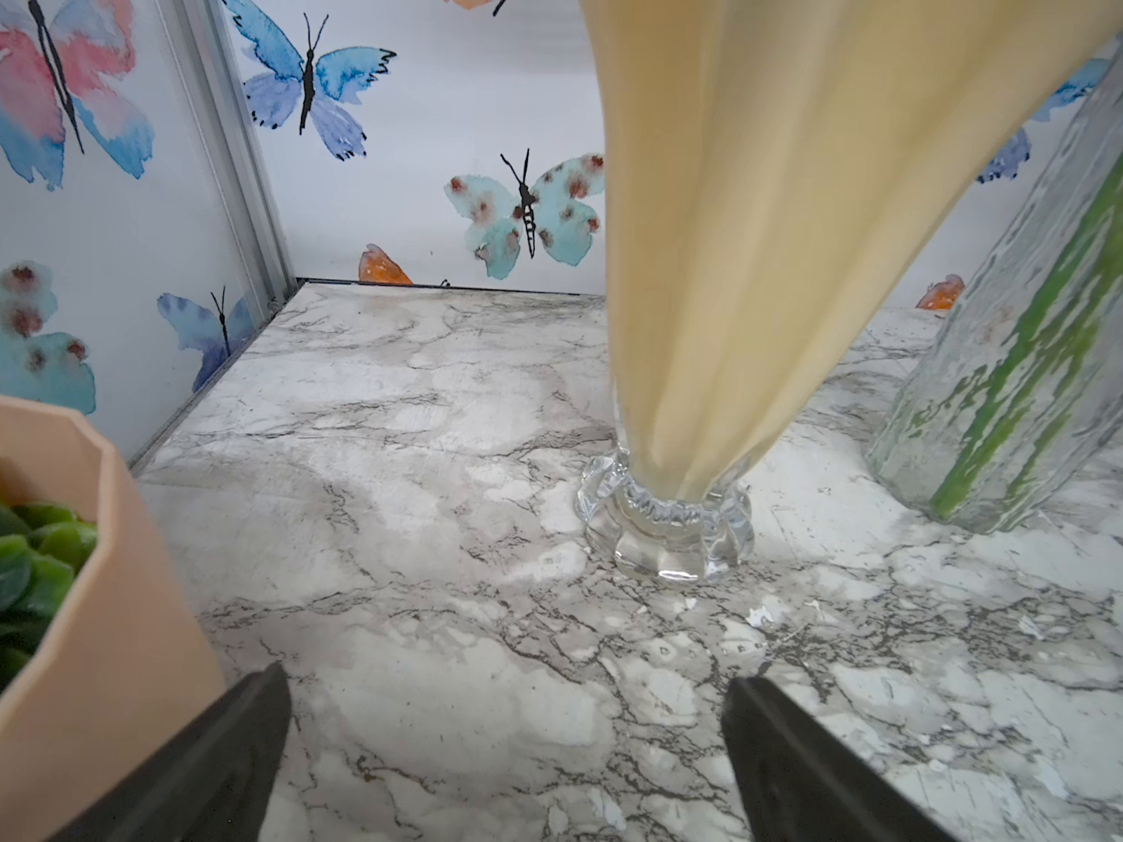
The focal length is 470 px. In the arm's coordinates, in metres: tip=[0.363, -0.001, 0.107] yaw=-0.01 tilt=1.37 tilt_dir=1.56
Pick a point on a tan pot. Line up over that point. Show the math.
Tan pot: pixel (120, 676)
Going straight down, the gripper lands at: (500, 841)
Error right in the image ≈ -0.077 m
Error up in the image ≈ 0.001 m
Image right, in the arm's axes = (cos(yaw), sin(yaw)) = (cos(-0.01), sin(-0.01)) = (1.000, -0.010)
Image up, in the arm's axes = (-sin(yaw), cos(yaw)) = (0.010, 1.000)
Move = error right × image right + error up × image up = -0.077 × (1.000, -0.010) + 0.001 × (0.010, 1.000) = (-0.077, 0.002) m
Target = tip + move = (0.363, -0.001) + (-0.077, 0.002) = (0.286, 0.001) m
Length of the move = √((-0.077)² + 0.002²) = 0.077 m
Lined up to begin with (within 0.02 m)? 0.077 ≥ 0.02, so no
